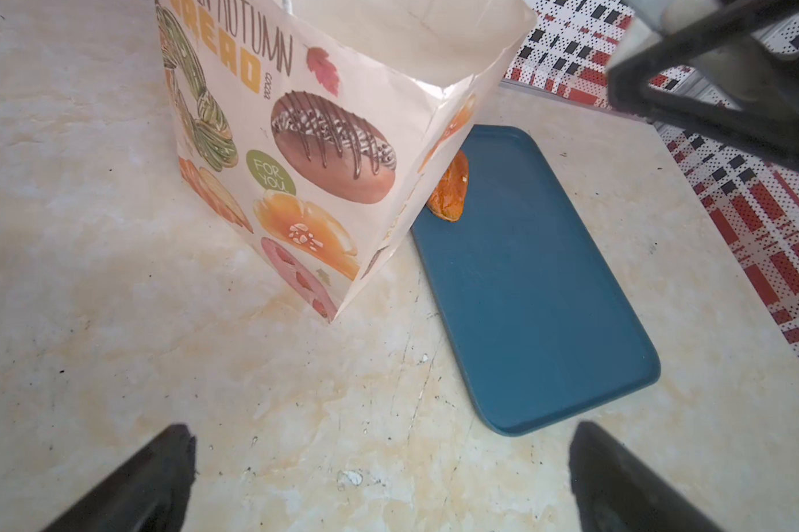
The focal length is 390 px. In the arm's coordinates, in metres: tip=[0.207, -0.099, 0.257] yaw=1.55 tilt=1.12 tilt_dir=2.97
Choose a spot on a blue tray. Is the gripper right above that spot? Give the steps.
Blue tray: pixel (551, 344)
Spot straight below the gripper: (275, 504)
Gap right in the image ~ 0.282 m
Gap up in the image ~ 0.141 m
Image right, in the arm's axes = (cos(yaw), sin(yaw)) = (cos(1.55), sin(1.55)) = (0.021, 1.000)
Image up, in the arm's axes = (-sin(yaw), cos(yaw)) = (-1.000, 0.021)
Move = gap right * image right + gap up * image up = 0.282 * (0.021, 1.000) + 0.141 * (-1.000, 0.021) = (-0.135, 0.285) m
New position = tip + move = (0.207, -0.099) + (-0.135, 0.285) = (0.072, 0.186) m
Length of the move = sqrt((-0.135)**2 + 0.285**2) = 0.315 m
Lined up (within 0.02 m)? 0.315 >= 0.02, so no
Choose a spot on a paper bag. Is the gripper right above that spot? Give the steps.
Paper bag: pixel (306, 88)
Spot straight below the gripper: (275, 504)
Gap right in the image ~ -0.030 m (measured parallel to the ground, though from here the point appears right of the landing spot)
Gap up in the image ~ 0.144 m
Image right, in the arm's axes = (cos(yaw), sin(yaw)) = (cos(1.55), sin(1.55)) = (0.021, 1.000)
Image up, in the arm's axes = (-sin(yaw), cos(yaw)) = (-1.000, 0.021)
Move = gap right * image right + gap up * image up = -0.030 * (0.021, 1.000) + 0.144 * (-1.000, 0.021) = (-0.145, -0.027) m
New position = tip + move = (0.207, -0.099) + (-0.145, -0.027) = (0.062, -0.126) m
Length of the move = sqrt((-0.145)**2 + (-0.027)**2) = 0.147 m
Lined up (within 0.02 m)? 0.147 >= 0.02, so no
